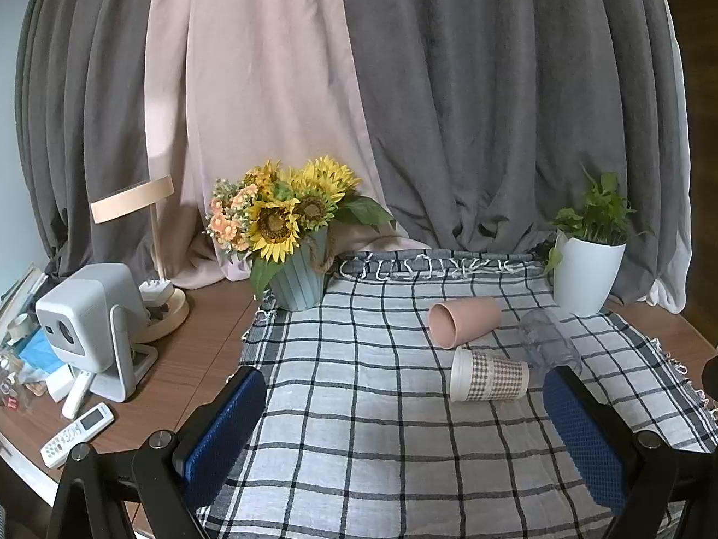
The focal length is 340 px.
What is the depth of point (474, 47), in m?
0.531
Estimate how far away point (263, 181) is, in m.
0.476
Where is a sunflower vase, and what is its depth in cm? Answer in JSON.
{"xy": [298, 277], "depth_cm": 57.9}
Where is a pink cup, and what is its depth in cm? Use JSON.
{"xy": [464, 320], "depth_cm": 49.3}
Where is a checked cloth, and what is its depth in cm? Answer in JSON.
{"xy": [387, 450], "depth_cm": 34.7}
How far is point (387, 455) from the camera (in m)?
0.340
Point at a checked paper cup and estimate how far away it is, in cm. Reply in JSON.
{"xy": [488, 374], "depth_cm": 38.7}
